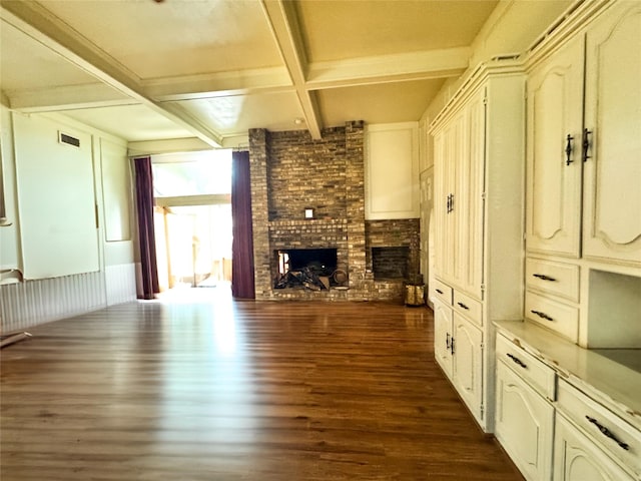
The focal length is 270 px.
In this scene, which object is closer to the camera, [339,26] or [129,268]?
[339,26]

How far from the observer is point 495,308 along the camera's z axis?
1675 mm

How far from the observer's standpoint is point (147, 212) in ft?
19.7

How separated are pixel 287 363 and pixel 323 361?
365 mm

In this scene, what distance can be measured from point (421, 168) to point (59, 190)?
6.38 m

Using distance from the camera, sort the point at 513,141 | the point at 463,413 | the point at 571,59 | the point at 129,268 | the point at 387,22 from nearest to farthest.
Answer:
the point at 571,59, the point at 513,141, the point at 463,413, the point at 387,22, the point at 129,268

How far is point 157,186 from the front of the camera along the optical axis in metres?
6.29

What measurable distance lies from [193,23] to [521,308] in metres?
3.59

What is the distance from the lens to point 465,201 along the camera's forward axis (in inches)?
76.3

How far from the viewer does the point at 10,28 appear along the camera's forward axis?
257 centimetres

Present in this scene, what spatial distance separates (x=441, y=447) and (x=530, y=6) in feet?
10.4

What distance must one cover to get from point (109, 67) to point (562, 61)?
4.22 metres

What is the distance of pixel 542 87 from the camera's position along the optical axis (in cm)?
147

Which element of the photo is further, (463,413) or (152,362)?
(152,362)

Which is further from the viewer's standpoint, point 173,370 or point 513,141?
point 173,370

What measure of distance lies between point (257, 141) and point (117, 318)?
13.4ft

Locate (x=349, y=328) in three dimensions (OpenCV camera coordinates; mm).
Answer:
(399, 1226, 3721)

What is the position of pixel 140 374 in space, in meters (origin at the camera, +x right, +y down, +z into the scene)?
(-1.79, 1.33, 2.64)

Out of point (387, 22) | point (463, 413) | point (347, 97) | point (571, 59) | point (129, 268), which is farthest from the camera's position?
point (129, 268)

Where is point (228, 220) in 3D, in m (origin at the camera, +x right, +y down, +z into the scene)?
(-2.22, -0.47, 6.45)

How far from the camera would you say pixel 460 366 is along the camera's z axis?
6.78 feet

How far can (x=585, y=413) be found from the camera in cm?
102

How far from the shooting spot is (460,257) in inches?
80.4
